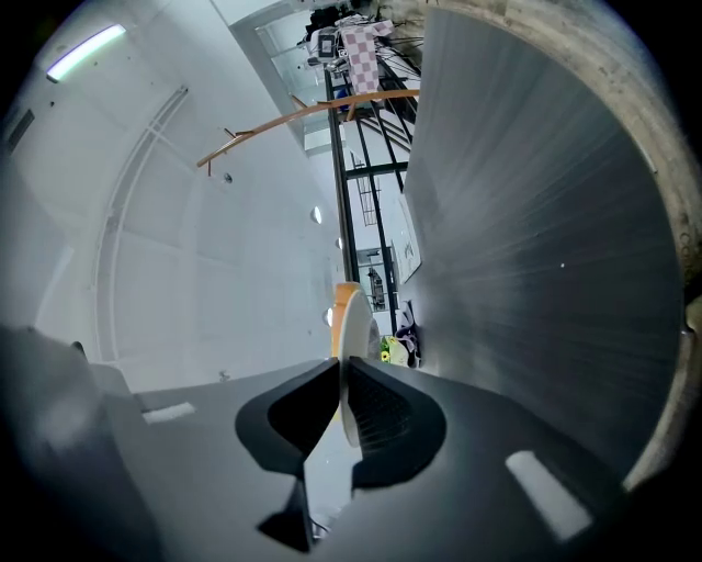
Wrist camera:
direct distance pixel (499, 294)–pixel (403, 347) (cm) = 53
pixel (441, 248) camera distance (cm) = 23
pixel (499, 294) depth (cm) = 11
